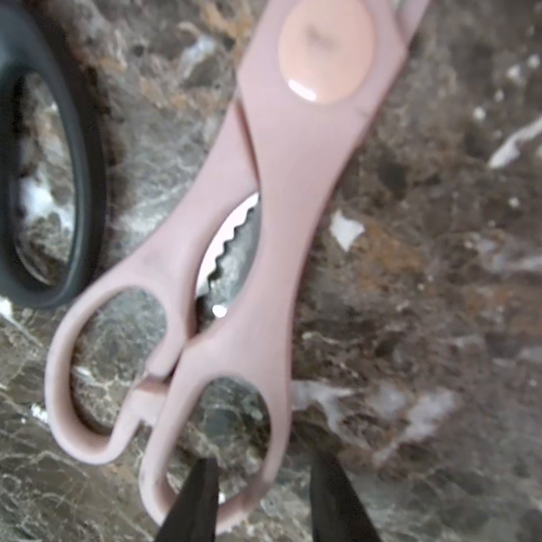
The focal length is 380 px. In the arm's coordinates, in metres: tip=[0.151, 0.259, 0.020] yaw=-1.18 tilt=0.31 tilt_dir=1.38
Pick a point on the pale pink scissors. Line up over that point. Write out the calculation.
Pale pink scissors: at (282, 160)
Where the gripper would land: (263, 469)
Gap right in the picture ≈ 0.003 m
Gap up in the picture ≈ 0.072 m
Picture right, in the arm's axes = (cos(yaw), sin(yaw)) = (cos(-1.18), sin(-1.18)) = (0.381, -0.925)
Picture up, in the arm's axes = (-sin(yaw), cos(yaw)) = (0.925, 0.381)
Move = gap right × picture right + gap up × picture up = 0.003 × (0.381, -0.925) + 0.072 × (0.925, 0.381) = (0.068, 0.025) m
Goal = tip + move = (0.151, 0.259) + (0.068, 0.025) = (0.219, 0.284) m
Length of the move = √(0.068² + 0.025²) = 0.072 m
Lined up already (within 0.02 m)? 0.072 ≥ 0.02, so no
